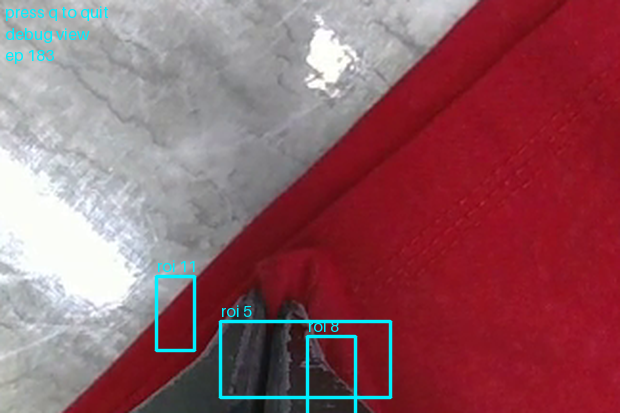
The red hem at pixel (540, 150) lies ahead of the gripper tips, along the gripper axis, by 3.2 cm.
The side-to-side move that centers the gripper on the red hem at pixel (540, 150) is 5.5 cm to the right.
